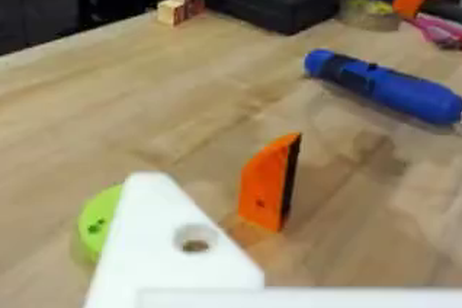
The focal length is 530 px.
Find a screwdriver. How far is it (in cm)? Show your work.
Pixel: (401, 92)
Edge pixels: (383, 105), (395, 70)
Size in the image = √((395 − 383)² + (105 − 70)²) = 37 px
Physical size ≈ 4.5 cm
Distance from the camera = focal length × physical size / size in the image = 530 × 4.5 / 37 = 64.5 cm
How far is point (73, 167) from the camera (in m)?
0.478
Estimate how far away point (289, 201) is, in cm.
43.7
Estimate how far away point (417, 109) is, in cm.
61.0
